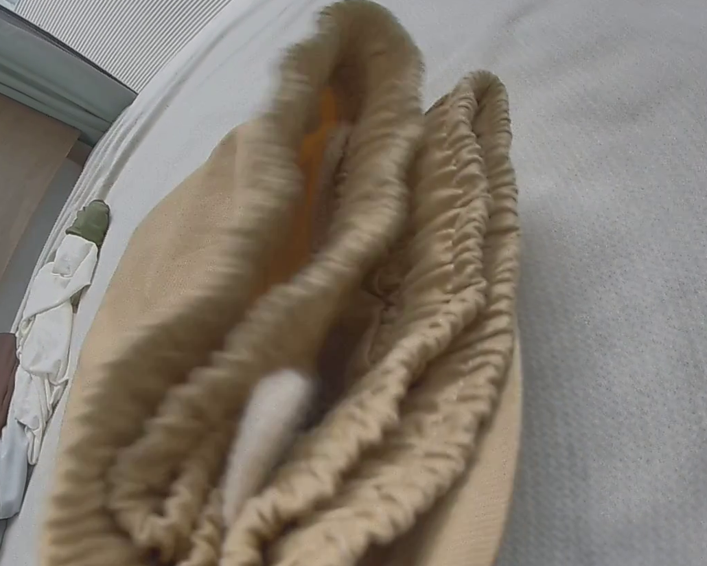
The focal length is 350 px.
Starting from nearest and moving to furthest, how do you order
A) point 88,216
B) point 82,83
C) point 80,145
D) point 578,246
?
1. point 578,246
2. point 88,216
3. point 82,83
4. point 80,145

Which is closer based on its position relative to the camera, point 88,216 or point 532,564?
point 532,564

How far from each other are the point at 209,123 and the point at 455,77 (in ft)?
0.838

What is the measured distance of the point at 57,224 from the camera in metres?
0.785

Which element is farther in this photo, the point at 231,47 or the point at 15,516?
the point at 231,47

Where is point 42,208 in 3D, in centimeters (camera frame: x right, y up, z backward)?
(-98.5, 30.3, -89.8)

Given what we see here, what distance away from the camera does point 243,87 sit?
1.021 feet

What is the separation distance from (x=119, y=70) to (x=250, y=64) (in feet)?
3.630

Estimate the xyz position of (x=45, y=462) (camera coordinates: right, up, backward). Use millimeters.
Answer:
(-303, -170, -237)

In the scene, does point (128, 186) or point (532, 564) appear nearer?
point (532, 564)

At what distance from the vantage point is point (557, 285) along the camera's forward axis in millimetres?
93

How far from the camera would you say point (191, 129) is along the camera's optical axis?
1.150 ft

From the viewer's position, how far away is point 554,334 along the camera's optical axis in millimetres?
88

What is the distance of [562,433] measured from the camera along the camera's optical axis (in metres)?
0.075

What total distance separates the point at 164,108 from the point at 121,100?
32.16 inches

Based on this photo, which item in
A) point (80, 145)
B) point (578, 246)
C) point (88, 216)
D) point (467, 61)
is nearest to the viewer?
point (578, 246)

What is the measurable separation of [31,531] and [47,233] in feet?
3.454

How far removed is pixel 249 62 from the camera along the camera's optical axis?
341 mm

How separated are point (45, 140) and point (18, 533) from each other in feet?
4.267

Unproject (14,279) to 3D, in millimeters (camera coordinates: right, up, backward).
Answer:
(-956, 62, -741)

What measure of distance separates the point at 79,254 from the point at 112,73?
1.088 meters

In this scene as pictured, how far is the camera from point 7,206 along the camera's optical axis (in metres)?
0.770

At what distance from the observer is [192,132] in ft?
1.124
